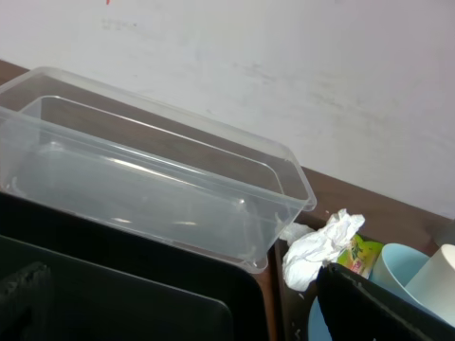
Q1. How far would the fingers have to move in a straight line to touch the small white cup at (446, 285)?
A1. roughly 35.4 centimeters

